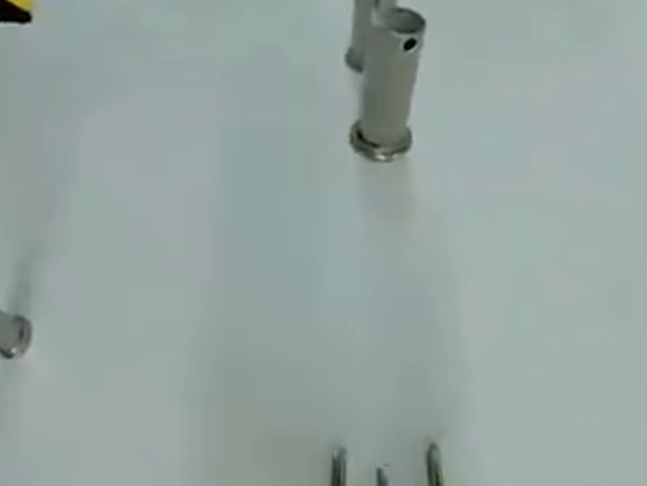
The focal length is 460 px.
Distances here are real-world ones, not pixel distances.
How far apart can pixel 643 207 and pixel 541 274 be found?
0.08 meters

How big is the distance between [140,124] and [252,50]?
72mm

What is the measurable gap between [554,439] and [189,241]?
0.505ft

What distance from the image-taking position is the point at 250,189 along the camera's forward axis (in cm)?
18.7

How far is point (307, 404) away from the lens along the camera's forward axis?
0.14 metres

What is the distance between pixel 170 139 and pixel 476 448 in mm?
182

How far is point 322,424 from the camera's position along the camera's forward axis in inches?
5.49

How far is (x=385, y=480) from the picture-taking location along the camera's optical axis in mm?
129

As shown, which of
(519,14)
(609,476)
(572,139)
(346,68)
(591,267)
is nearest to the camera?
(609,476)

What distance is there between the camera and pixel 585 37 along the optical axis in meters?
0.25

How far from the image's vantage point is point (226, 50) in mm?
236

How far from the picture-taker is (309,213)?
18.0 centimetres

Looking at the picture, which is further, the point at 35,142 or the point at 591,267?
the point at 35,142

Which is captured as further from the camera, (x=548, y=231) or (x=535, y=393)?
(x=548, y=231)

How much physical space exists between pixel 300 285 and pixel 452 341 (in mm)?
57

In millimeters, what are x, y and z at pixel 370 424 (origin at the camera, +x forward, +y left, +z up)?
(139, -15, -58)

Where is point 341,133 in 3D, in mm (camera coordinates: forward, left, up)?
(201, -8, 49)

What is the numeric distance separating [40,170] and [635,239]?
286mm

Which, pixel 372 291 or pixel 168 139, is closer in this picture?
pixel 372 291

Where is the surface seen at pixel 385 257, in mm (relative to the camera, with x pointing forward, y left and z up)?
(169, -23, -5)

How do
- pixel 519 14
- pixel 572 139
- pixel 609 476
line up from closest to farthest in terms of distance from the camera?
pixel 609 476, pixel 572 139, pixel 519 14

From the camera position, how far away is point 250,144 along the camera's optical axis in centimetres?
19.9

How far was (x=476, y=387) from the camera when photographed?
14.4 centimetres
